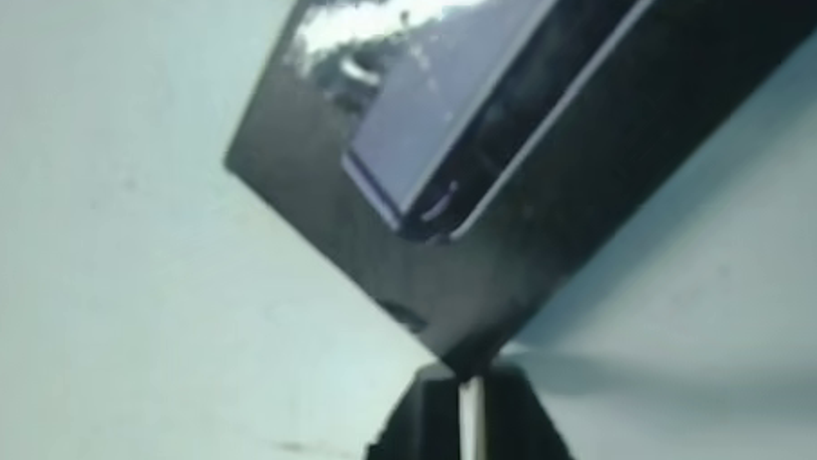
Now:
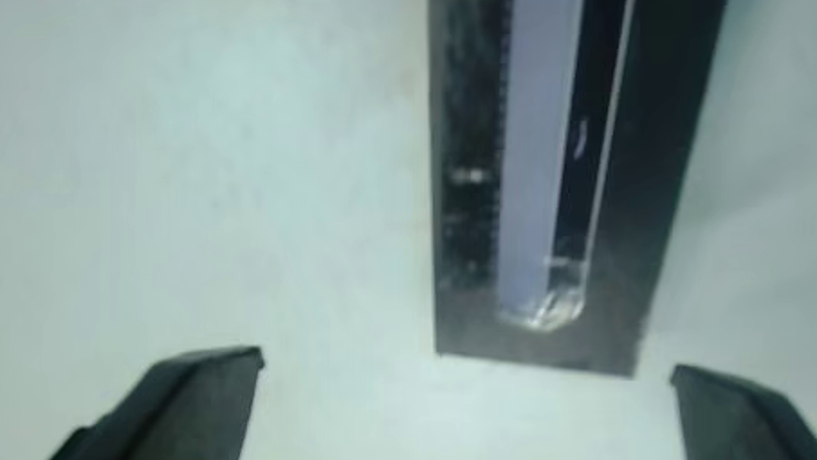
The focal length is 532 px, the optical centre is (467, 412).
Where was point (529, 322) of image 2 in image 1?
moved
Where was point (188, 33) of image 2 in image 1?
out of view
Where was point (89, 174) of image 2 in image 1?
out of view
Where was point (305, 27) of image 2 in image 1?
out of view
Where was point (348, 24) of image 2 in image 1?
out of view
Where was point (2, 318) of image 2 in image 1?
out of view
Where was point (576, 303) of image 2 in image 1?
moved
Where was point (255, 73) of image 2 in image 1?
out of view
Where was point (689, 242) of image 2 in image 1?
out of view
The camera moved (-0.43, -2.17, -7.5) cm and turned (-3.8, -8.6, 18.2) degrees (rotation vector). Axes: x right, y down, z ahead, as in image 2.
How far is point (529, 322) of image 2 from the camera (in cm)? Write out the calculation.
Match in image 1: it moved, so can't triangulate
Depth ≈ 14.6 cm
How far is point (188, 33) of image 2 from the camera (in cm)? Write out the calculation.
Match in image 1: out of view, so can't triangulate
Depth ≈ 13.5 cm
